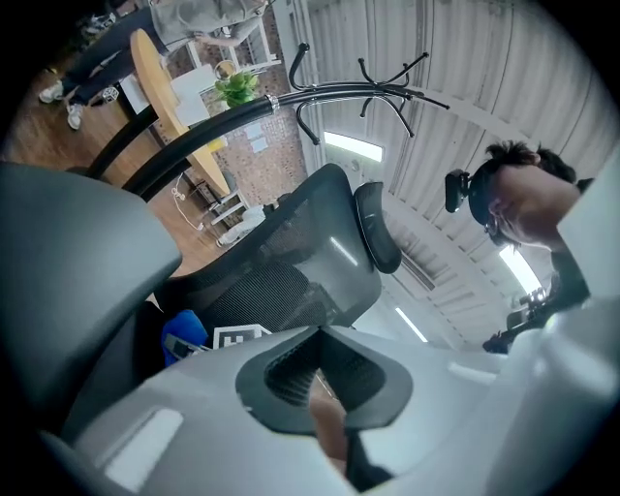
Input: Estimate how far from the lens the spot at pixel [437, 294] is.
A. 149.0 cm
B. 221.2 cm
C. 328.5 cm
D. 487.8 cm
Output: B
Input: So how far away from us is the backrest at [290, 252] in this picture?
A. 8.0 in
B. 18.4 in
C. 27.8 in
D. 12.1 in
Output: D
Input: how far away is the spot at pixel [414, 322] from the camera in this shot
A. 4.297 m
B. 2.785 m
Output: B
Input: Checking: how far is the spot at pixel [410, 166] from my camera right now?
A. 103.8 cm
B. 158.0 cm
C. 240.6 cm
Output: B
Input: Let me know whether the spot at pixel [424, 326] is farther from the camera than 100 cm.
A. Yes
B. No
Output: A
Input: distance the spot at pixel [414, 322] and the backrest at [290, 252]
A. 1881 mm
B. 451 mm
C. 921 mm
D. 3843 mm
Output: D
